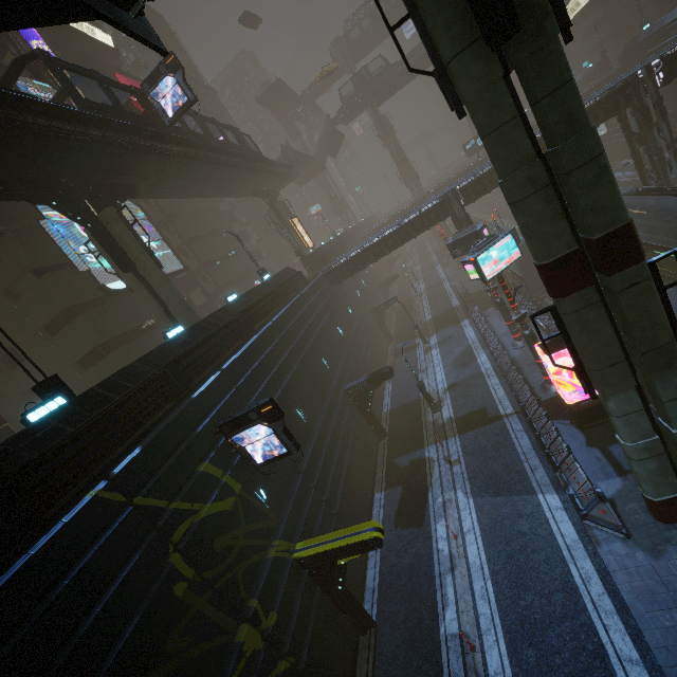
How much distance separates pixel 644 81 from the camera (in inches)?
924

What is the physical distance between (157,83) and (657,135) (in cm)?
3310

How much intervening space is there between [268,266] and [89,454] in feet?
160

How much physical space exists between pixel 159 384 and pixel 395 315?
41.0 meters

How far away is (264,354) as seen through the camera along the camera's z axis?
685 inches

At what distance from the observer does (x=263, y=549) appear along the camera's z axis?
12.1 m

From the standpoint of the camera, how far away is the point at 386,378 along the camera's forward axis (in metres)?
22.8

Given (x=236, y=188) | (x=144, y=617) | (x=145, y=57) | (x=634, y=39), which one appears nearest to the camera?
(x=144, y=617)

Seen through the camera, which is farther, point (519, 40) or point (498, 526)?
point (498, 526)

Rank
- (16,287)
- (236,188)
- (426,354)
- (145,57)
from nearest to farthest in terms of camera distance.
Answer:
(16,287) < (426,354) < (236,188) < (145,57)

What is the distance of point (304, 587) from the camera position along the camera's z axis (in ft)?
41.2

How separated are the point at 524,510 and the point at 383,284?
3932 cm

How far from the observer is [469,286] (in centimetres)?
4259

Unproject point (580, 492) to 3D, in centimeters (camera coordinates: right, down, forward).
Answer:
(957, 609, 1340)

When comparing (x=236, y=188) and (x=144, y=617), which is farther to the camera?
(x=236, y=188)

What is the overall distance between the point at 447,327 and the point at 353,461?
20.5m

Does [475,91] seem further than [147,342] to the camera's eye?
No

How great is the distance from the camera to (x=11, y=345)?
24312mm

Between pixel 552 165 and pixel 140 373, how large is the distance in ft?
45.8

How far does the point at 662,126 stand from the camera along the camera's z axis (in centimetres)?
2359

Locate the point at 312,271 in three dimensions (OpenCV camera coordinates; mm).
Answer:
(-2799, -7255, 36562)

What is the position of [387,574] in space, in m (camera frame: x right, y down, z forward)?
(2.26, 10.86, 15.55)

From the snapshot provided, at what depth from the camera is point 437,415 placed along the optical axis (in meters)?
23.6
